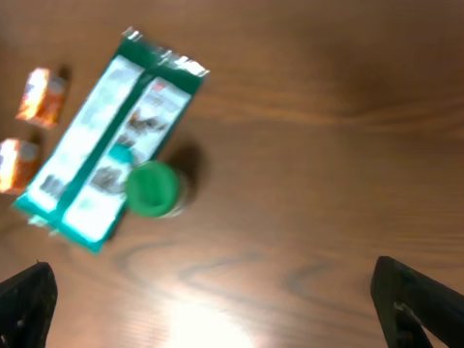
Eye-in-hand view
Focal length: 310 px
[INFO] camera range to the barcode at (52,187): 43.9 centimeters
[INFO] required lateral move for the barcode at (52,187): left
